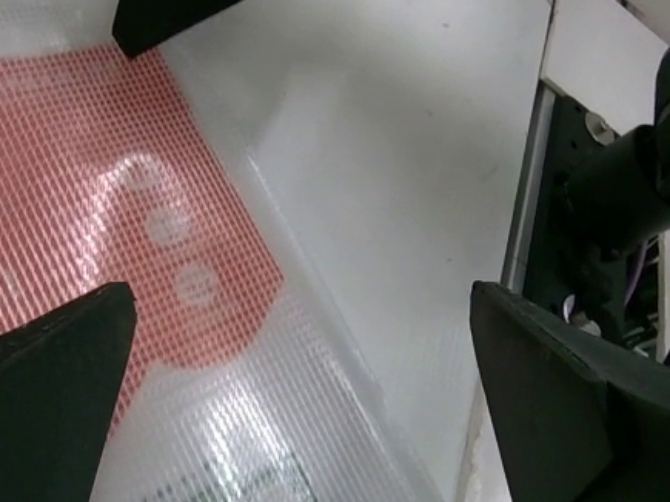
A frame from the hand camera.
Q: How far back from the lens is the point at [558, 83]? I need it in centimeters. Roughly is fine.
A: It's 45 cm away.
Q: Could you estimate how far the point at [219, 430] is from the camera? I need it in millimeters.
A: 223 mm from the camera.
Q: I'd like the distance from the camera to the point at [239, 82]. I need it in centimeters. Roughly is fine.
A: That's 29 cm.
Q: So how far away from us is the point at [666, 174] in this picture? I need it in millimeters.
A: 313 mm or so.
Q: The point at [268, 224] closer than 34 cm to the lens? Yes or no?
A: Yes
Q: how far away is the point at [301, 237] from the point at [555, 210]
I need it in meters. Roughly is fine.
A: They're about 0.18 m apart.
